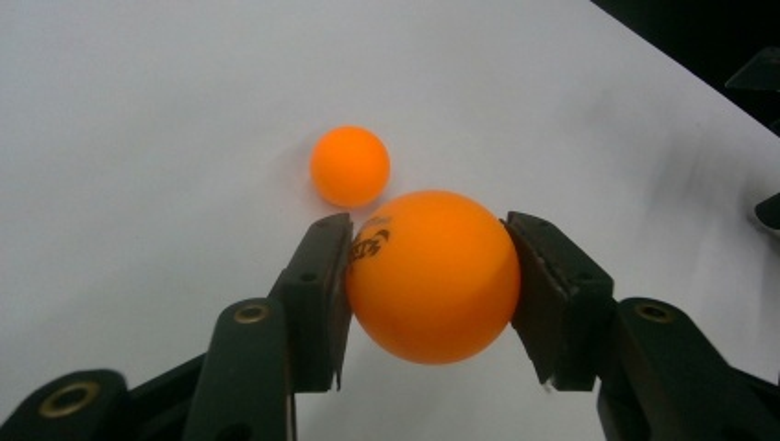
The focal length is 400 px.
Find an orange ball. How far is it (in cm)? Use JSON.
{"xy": [435, 265], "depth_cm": 6.8}
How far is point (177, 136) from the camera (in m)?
0.202
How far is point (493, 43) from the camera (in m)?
0.333
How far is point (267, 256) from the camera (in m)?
0.186
